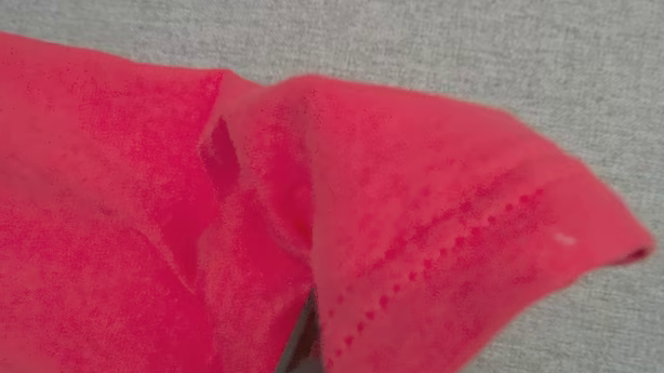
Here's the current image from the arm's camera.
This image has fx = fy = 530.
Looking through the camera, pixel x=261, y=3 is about 17 cm away.
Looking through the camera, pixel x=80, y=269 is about 16 cm away.
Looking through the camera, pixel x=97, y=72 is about 17 cm away.
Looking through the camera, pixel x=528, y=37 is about 16 cm away.
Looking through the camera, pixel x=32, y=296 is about 16 cm away.
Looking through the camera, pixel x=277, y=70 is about 16 cm away.
